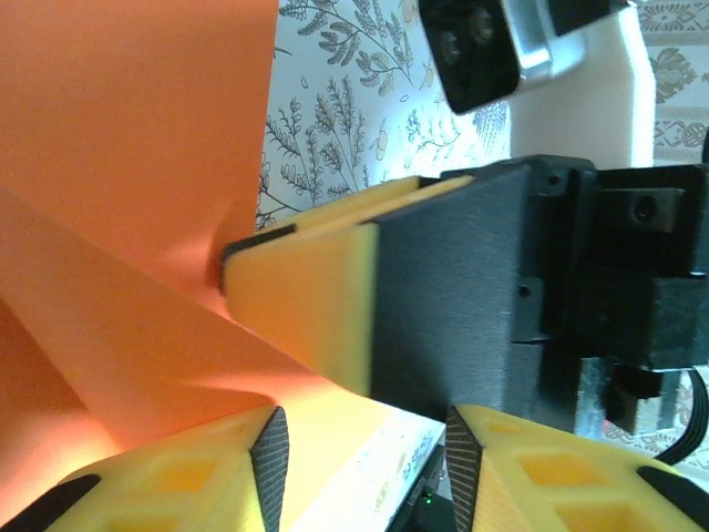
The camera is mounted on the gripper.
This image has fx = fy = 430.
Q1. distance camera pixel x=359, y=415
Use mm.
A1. Around 248 mm

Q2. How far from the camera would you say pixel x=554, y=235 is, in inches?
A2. Around 4.2 in

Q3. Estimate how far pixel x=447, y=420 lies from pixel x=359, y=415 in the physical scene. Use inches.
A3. Around 6.5 in

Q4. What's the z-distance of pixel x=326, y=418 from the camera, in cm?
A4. Around 21.0 cm

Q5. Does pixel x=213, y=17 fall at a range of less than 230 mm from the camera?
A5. Yes

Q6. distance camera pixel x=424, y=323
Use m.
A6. Around 0.088 m

